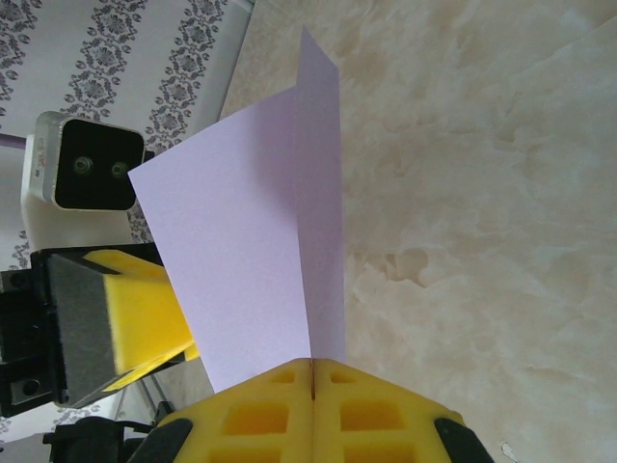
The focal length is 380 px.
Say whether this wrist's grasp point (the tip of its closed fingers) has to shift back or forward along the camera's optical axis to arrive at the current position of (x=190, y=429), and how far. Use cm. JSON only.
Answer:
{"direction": "back", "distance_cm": 3.2}

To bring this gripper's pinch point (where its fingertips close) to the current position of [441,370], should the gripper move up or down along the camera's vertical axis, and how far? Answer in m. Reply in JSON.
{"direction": "down", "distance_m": 0.051}

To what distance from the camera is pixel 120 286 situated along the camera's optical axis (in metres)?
0.129

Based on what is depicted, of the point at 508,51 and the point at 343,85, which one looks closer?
the point at 508,51

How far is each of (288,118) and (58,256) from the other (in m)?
0.109

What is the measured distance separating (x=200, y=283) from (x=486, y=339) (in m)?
0.178

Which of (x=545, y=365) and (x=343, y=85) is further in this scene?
(x=343, y=85)

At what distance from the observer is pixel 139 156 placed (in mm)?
196

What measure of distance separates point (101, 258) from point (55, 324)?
0.033 m

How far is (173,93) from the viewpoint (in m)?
0.722

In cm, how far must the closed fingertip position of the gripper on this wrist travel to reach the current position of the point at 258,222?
4.6

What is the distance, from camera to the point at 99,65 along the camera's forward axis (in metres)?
0.649

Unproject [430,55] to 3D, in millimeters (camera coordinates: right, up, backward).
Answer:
(102, 152, -317)

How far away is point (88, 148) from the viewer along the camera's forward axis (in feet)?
0.575

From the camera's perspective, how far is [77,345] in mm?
140

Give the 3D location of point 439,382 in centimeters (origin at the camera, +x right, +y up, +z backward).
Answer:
(8.3, -9.3, -23.9)

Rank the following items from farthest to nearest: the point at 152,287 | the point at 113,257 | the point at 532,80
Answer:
the point at 532,80 → the point at 113,257 → the point at 152,287

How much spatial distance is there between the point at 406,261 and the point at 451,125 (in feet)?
0.352

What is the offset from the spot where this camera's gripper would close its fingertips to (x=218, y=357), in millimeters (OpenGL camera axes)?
(-31, -5, -32)

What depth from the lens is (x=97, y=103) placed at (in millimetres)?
654

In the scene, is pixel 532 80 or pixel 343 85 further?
pixel 343 85

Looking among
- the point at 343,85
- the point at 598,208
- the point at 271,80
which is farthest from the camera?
the point at 271,80

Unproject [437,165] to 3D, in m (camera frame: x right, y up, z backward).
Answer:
(0.096, 0.053, -0.284)

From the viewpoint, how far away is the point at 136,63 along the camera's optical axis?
0.679m

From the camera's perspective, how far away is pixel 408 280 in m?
0.278

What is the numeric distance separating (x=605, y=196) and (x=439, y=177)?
0.346 ft

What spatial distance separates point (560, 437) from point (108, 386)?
205 millimetres
